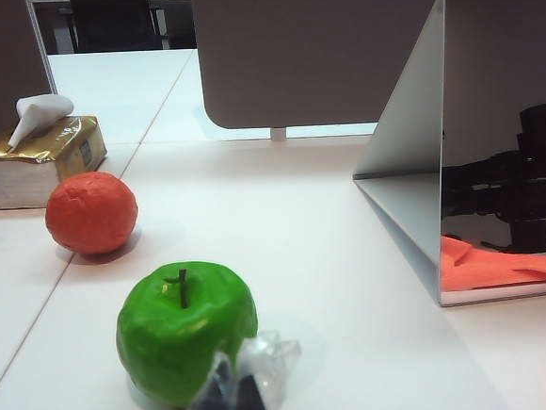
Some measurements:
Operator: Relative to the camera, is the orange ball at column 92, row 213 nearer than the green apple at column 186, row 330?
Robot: No.
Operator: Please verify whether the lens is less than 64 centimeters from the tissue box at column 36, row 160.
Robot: Yes.
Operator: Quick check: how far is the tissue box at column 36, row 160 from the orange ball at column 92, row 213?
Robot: I get 13.8 centimeters.
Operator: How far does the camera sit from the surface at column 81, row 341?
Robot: Approximately 30.0 centimeters.
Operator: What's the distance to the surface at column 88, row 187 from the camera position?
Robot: About 35.3 centimeters from the camera.
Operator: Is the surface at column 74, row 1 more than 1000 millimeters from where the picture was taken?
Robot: Yes.
